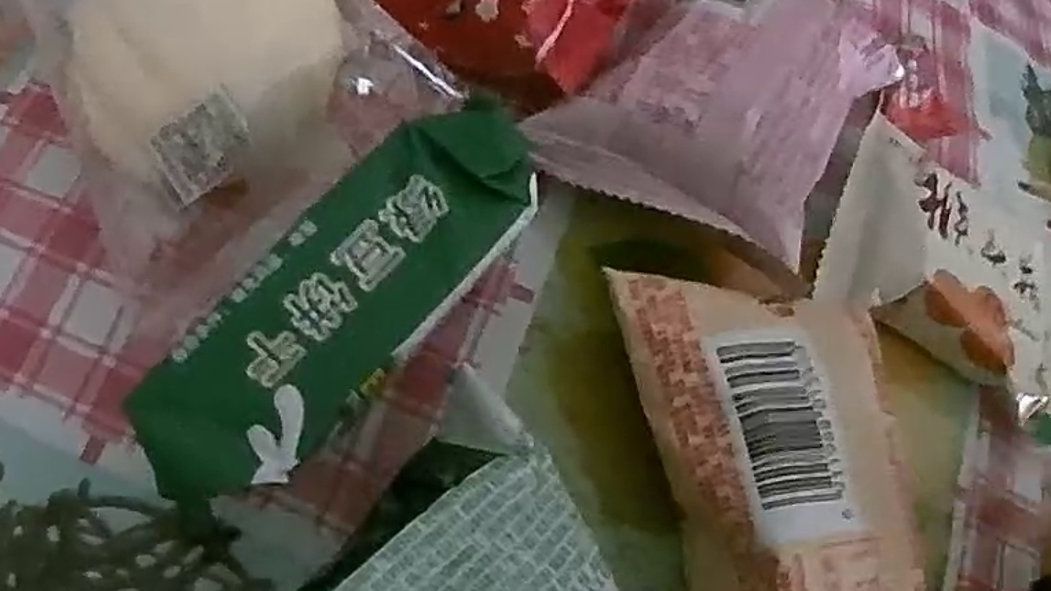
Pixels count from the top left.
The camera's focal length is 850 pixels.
(1) Which way would a fan aimed from the pink packet located at (718, 127) at the green packet located at (389, 250) push the air, left or right as seen by the camera?
Solution: Left.
(2) Someone told to hand over the right one of the pink packet located at (718, 127) and the green packet located at (389, 250), as seen in this photo, gives the pink packet located at (718, 127). Was that wrong?
Solution: No.
